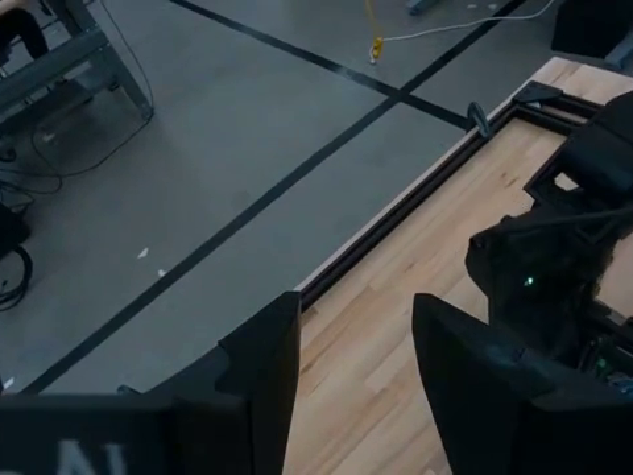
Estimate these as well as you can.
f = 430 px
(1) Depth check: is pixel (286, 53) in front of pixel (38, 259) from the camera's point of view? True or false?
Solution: false
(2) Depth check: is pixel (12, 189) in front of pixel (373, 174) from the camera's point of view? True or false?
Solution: false
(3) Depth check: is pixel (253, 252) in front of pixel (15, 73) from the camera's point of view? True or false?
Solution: true
